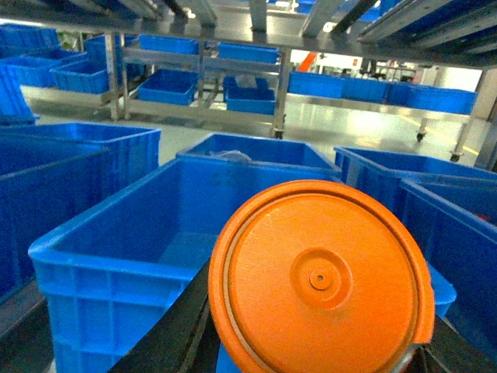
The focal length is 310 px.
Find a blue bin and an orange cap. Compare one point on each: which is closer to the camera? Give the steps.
Blue bin: at (114, 267), depth: about 21.2 cm
Orange cap: at (320, 287), depth: about 6.5 cm
Compare the depths: 6.5 < 21.2
Answer: orange cap
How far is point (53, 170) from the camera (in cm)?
47.0
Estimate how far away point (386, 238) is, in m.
0.067
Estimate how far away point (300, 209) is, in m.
0.068
